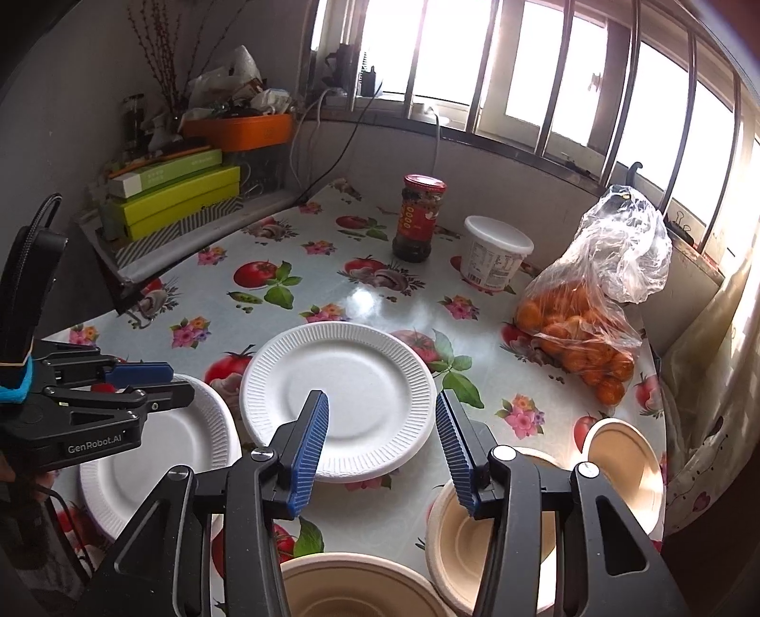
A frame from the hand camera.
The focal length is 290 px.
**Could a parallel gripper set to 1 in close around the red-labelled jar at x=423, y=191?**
Nope

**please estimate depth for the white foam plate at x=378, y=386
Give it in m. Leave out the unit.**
0.278

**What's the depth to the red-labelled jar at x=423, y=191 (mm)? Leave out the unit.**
394

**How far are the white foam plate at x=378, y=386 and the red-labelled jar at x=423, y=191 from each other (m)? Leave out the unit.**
0.286

